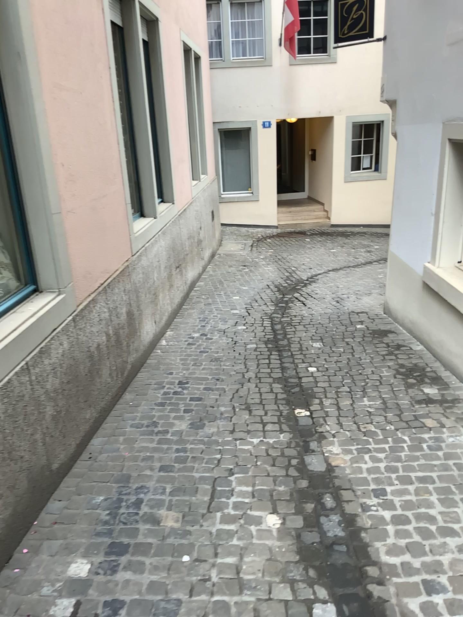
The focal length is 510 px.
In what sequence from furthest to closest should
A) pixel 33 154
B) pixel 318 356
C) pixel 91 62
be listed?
pixel 318 356
pixel 91 62
pixel 33 154

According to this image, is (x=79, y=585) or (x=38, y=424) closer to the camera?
(x=79, y=585)

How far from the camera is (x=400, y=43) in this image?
4395 mm

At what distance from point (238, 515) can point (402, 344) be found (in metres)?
2.84

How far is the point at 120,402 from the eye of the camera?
3.80 meters

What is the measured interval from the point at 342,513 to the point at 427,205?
2985 mm

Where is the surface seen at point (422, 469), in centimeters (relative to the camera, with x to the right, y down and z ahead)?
(105, 92, 281)

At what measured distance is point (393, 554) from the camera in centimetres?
222

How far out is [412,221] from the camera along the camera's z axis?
457cm

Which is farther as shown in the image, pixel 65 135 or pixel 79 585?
pixel 65 135

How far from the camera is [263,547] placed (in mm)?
2309

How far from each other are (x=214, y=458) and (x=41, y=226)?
5.48 feet

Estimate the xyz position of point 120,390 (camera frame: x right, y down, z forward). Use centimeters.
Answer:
(-85, 69, 399)

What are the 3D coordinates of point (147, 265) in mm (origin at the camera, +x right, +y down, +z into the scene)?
(-788, -346, 4852)

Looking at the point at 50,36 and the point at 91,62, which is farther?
the point at 91,62

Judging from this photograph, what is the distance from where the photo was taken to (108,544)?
2.33 meters

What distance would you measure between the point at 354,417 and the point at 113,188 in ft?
7.82

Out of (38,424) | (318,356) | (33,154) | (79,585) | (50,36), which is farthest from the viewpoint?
(318,356)

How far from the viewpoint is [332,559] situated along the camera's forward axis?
2.22 metres

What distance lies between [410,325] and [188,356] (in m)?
2.12

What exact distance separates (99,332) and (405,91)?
3.22m

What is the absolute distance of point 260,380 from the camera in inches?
164

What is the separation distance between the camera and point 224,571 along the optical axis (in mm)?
2164
